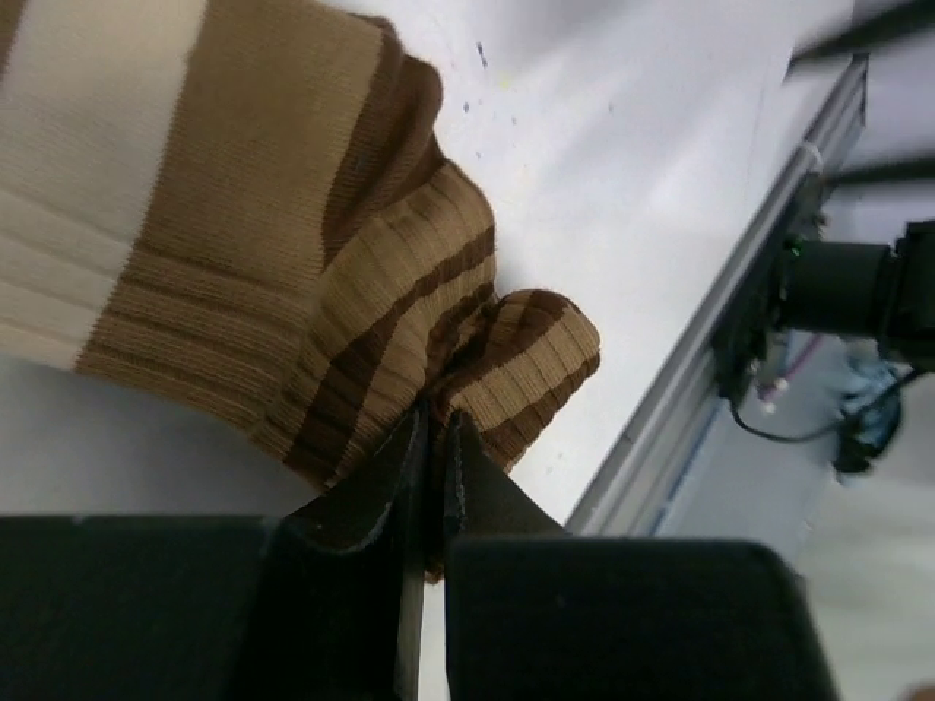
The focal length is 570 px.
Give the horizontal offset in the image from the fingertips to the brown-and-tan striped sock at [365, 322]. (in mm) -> It's 16 millimetres to the left.
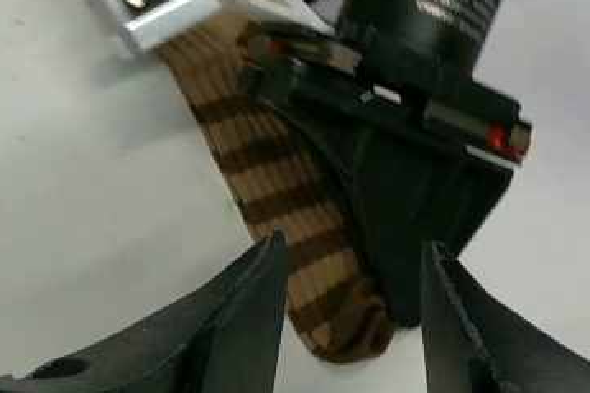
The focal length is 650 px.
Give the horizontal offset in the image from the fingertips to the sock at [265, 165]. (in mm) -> It's 44 millimetres to the left.
